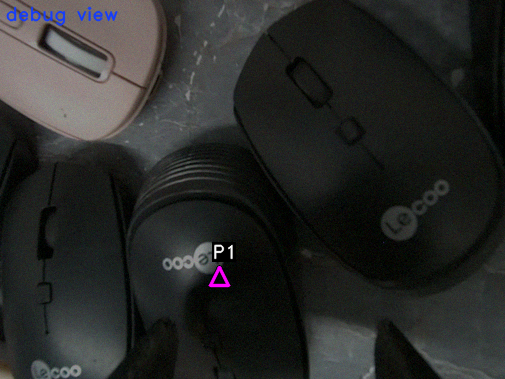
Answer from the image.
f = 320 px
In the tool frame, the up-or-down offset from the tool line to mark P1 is 10 mm up.
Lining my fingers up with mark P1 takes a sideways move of 20 mm to the left.
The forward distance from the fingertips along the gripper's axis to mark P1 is 11 mm.
